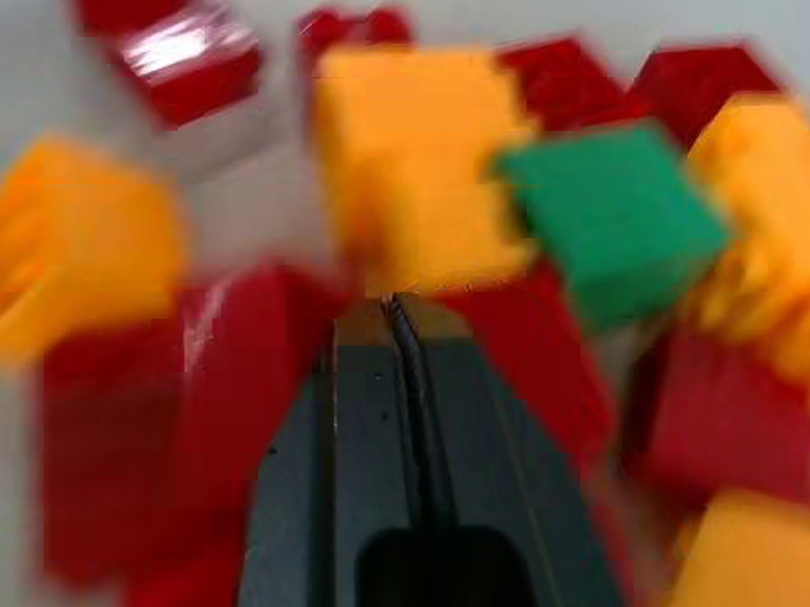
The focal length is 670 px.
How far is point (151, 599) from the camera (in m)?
0.087
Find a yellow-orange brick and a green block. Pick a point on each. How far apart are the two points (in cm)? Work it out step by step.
Yellow-orange brick: pixel (807, 285), depth ≈ 11.5 cm
Green block: pixel (609, 202), depth ≈ 11.8 cm
Offset across the image ≈ 3.7 cm
Depth offset = 11.8 - 11.5 = 0.3 cm
Total distance = √(offset across the image² + depth offset²) = √(3.7² + 0.3²) = 3.7 cm
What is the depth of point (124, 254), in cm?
11.3
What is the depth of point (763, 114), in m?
0.137
